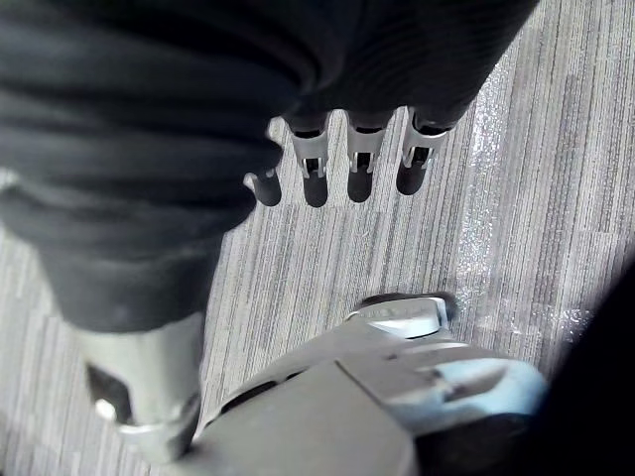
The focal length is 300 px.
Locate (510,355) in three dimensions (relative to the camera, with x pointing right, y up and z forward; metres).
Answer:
(0.338, -0.178, 0.504)

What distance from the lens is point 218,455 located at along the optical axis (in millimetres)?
112

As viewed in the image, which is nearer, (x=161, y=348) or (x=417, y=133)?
(x=161, y=348)

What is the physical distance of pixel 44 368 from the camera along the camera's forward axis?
3.193ft

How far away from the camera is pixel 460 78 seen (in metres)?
0.078

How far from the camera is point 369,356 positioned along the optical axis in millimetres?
181

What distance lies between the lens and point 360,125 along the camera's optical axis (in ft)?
0.410

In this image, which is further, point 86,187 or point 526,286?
point 526,286

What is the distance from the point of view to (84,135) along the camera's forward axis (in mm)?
45

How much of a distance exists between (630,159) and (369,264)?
44.4cm

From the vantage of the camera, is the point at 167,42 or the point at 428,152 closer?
the point at 167,42

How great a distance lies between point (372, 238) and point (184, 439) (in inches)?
20.85

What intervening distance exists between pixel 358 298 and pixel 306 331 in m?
0.137

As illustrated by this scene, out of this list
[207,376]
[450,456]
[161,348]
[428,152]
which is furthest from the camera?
[207,376]

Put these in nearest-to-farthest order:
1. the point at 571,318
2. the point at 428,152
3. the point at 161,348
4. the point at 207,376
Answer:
the point at 161,348 < the point at 428,152 < the point at 571,318 < the point at 207,376

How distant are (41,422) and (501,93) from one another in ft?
5.030

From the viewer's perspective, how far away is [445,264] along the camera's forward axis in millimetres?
539

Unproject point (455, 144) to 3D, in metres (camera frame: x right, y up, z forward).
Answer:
(0.267, 0.193, 0.547)

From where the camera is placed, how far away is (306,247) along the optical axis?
65.1cm

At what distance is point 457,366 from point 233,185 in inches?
6.13

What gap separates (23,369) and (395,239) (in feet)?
4.297

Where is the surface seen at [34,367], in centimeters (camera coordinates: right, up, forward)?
(-92.8, -39.6, 99.4)

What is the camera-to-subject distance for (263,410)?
0.135 m
